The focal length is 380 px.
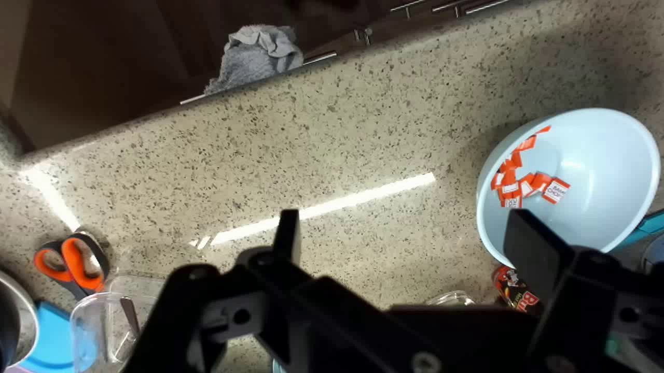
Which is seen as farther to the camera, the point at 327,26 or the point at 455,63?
the point at 327,26

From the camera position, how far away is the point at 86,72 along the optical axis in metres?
0.625

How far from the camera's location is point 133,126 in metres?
0.400

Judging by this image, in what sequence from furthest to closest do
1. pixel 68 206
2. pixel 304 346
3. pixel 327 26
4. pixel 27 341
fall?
pixel 327 26, pixel 27 341, pixel 68 206, pixel 304 346

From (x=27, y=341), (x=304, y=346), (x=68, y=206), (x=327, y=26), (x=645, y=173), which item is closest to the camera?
(x=304, y=346)

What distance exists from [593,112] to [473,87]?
4.47 inches

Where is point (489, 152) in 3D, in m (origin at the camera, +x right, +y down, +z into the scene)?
(0.181, -0.041, 0.443)

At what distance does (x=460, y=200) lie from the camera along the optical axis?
46.7 cm

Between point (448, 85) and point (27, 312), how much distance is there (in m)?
0.567

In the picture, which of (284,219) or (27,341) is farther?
(27,341)

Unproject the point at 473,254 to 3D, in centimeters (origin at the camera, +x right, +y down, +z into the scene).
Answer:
(18.4, 8.9, 50.5)

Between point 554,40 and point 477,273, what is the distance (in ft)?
0.984

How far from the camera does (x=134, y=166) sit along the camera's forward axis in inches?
16.37

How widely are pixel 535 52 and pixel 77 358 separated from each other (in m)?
0.638

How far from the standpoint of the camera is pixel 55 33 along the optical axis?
573mm

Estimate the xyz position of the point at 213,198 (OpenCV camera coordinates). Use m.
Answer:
(-0.140, 0.013, 0.440)

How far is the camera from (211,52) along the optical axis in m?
1.100

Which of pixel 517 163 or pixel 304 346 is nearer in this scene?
pixel 304 346

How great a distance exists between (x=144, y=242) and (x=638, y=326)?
1.538 ft

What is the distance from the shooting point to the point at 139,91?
0.864 m

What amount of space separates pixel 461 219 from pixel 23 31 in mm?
622

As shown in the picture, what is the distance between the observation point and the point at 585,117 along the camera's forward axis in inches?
14.29

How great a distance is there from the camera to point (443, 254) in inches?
19.72
